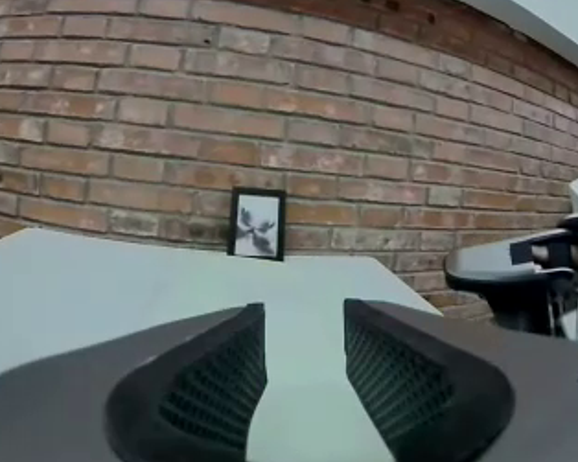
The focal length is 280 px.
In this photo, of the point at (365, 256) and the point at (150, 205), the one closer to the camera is the point at (150, 205).
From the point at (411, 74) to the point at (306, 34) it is 11 inches.
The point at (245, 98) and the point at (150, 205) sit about 12 inches from each other.
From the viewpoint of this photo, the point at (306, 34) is 19 inches away.
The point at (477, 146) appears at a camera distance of 25 inches.
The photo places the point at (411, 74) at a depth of 22 inches.
